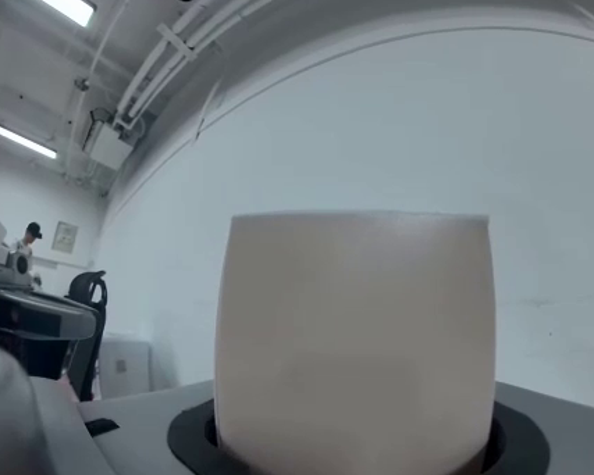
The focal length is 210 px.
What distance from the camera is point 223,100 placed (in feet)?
4.87

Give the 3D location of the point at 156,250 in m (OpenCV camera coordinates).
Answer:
(-0.857, 0.058, 1.210)

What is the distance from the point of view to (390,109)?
564 millimetres

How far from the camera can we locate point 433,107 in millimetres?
484

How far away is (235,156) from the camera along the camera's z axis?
0.95 meters

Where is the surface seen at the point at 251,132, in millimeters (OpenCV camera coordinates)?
(-219, -481, 948)

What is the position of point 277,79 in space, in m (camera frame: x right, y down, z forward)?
(-0.131, -0.830, 1.014)

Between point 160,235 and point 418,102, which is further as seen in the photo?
point 160,235

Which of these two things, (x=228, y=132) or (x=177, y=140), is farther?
(x=177, y=140)

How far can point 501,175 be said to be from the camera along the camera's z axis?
0.33m

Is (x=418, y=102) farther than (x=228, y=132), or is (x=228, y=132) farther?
(x=228, y=132)

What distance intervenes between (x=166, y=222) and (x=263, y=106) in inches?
33.27

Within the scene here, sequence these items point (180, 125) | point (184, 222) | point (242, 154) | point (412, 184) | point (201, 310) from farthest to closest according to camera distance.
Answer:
point (180, 125) > point (184, 222) > point (242, 154) > point (201, 310) > point (412, 184)

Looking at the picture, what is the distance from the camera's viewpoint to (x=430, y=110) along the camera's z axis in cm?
48.7

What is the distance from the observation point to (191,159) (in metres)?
1.28

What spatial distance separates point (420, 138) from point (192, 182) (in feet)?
3.65

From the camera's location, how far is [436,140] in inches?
17.76

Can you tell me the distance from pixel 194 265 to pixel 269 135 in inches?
24.51

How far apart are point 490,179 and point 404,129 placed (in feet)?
0.89

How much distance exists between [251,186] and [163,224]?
2.598 ft

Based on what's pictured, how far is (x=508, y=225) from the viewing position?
11.86 inches

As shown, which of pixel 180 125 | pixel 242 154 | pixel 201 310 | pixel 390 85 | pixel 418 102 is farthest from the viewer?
pixel 180 125

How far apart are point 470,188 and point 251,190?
696mm
